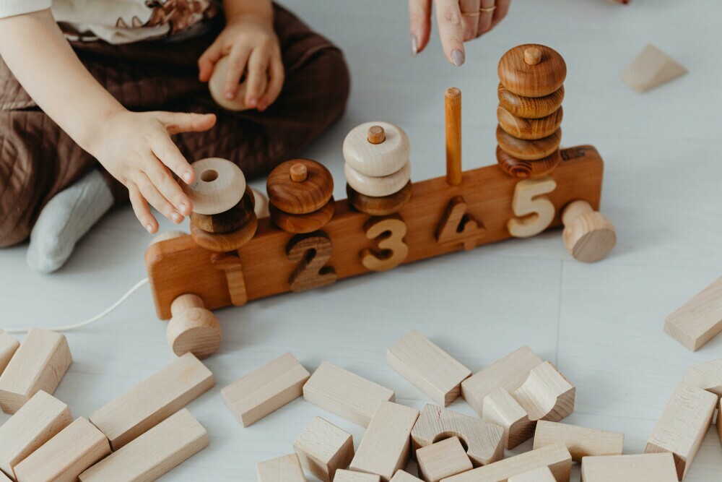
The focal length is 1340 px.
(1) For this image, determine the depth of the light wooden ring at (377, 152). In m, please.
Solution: 1.032 meters
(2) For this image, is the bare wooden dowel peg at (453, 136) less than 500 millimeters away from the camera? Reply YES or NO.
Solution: NO
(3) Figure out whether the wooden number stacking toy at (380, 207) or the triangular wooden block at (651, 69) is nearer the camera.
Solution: the wooden number stacking toy
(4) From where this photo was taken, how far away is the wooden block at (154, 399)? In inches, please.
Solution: 40.7 inches
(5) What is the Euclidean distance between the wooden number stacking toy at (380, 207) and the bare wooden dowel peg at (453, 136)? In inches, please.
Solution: 3.2 inches
